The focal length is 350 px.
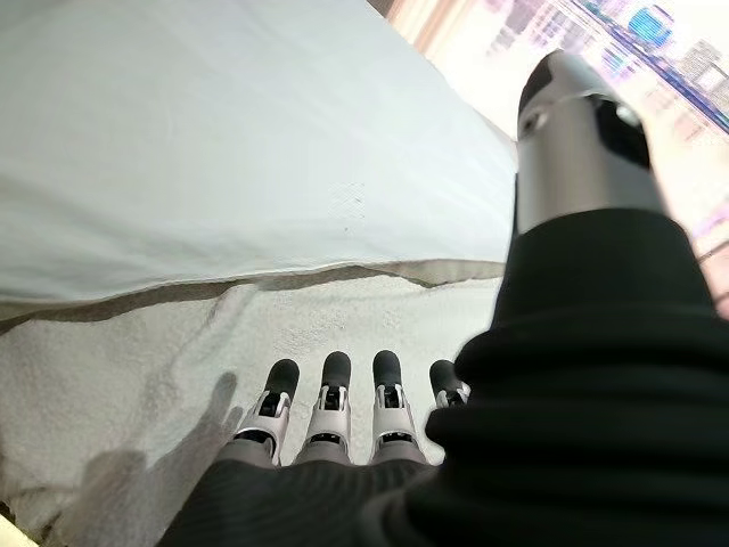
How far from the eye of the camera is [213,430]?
255 millimetres

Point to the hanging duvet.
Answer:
(250, 182)
